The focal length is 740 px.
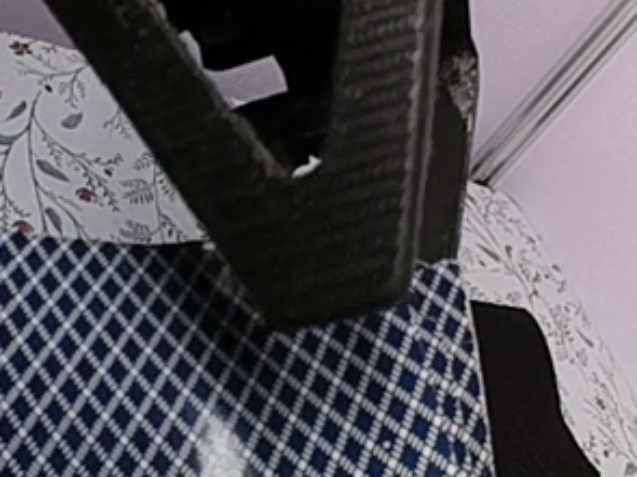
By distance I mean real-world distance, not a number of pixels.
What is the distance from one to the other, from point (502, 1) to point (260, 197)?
2.360 ft

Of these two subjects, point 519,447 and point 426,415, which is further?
point 519,447

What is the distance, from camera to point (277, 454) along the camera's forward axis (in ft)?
0.259

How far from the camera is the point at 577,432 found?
1.865 feet

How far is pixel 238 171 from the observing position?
0.074 meters

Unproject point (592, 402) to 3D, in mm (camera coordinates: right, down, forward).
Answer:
(251, 144, 626)

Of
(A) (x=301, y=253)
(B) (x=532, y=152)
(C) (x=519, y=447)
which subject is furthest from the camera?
(B) (x=532, y=152)

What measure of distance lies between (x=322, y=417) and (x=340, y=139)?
0.032 m

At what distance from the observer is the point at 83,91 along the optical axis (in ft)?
1.649

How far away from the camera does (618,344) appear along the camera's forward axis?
2.368ft

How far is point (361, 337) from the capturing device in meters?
0.086

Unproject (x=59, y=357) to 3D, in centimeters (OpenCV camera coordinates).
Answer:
(-2.9, 1.3, 7.7)

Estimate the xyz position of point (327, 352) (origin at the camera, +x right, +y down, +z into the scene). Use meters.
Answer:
(0.001, 0.013, 0.085)

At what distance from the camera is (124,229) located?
0.424 m

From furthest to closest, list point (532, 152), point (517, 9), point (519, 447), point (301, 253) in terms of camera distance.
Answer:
point (532, 152) → point (517, 9) → point (519, 447) → point (301, 253)

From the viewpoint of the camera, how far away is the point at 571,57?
803 millimetres

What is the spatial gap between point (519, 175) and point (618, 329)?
230mm

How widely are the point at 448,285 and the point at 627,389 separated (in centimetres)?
69.0

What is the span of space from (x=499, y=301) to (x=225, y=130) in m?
0.603

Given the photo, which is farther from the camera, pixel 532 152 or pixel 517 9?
pixel 532 152

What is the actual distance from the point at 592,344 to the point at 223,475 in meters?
0.705

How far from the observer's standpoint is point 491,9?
0.724 m
